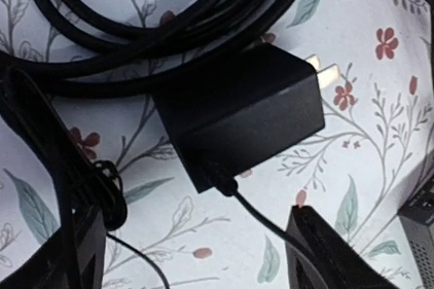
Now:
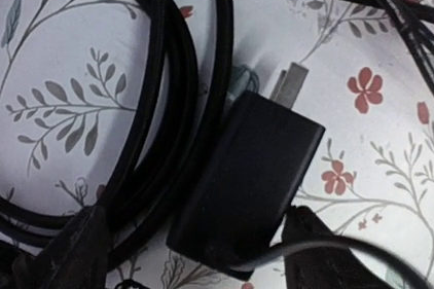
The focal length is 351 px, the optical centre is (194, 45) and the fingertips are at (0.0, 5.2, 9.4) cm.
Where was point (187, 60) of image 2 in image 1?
out of view
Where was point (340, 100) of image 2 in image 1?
[368, 39]
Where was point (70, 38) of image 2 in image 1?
out of view
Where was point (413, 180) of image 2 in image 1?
[389, 130]
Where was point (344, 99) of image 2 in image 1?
[370, 40]
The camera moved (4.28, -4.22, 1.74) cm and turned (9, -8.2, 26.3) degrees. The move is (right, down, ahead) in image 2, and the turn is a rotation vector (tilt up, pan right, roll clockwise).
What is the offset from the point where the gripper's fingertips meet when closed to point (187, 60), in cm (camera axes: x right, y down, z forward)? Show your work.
Match in image 1: out of view, so can't triangulate
Depth: about 12.5 cm
Right of the camera = (x - centre x) * depth / focal length = (187 - 194) * 12.5 / 351 = -0.2 cm
Down from the camera = (y - centre y) * depth / focal length = (60 - 45) * 12.5 / 351 = 0.5 cm
Offset = (right, down, depth) - fingertips = (-0.2, 0.5, 12.5) - (0.0, 5.2, 9.4) = (-0.2, -4.7, 3.1) cm
If I closed now, would that point be between the fingertips? no
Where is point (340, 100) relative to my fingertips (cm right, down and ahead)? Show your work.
Match in image 1: (368, 39)
Lens distortion: too large to triangulate
Depth: about 12.4 cm
Right of the camera: about 5.5 cm
Down from the camera: about 2.1 cm
Offset = (right, down, depth) - fingertips = (5.5, 2.1, 12.4) - (0.0, 5.2, 9.4) = (5.5, -3.1, 3.0) cm
If I closed now, would that point be between the fingertips? no
